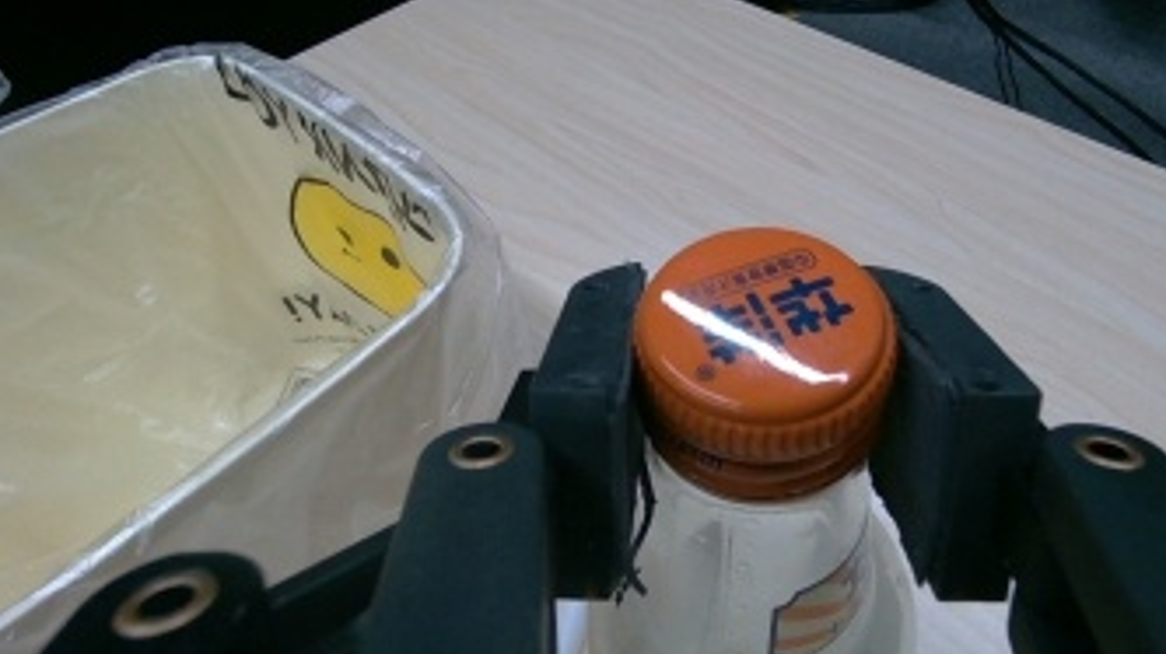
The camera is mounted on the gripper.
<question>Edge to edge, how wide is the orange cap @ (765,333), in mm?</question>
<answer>27 mm</answer>
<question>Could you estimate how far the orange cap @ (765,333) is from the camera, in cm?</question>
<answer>8.2 cm</answer>
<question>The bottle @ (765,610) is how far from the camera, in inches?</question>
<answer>3.5 in</answer>
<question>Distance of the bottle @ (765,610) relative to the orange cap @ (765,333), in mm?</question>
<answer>33 mm</answer>
